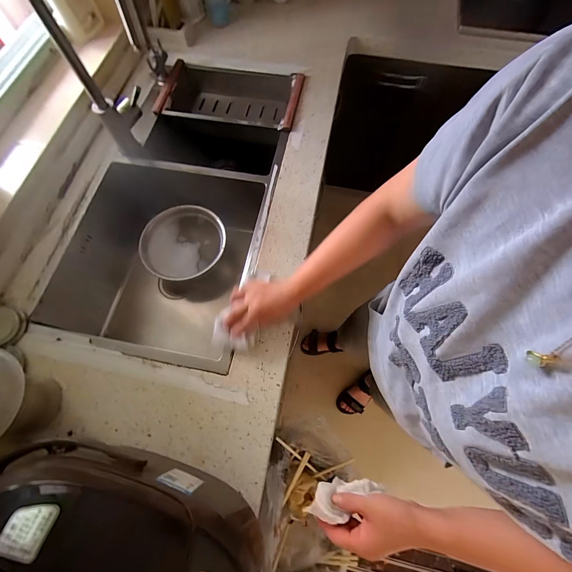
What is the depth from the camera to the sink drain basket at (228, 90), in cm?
82.5
